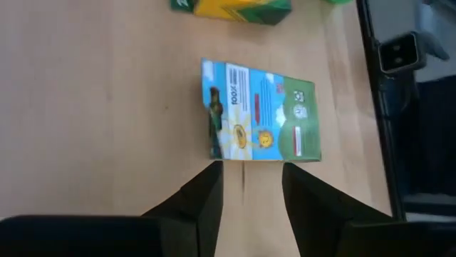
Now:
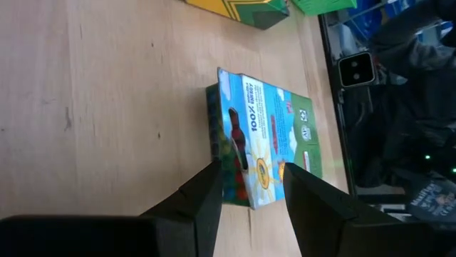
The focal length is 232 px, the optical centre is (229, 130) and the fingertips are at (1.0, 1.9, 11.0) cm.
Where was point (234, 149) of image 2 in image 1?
[210, 115]
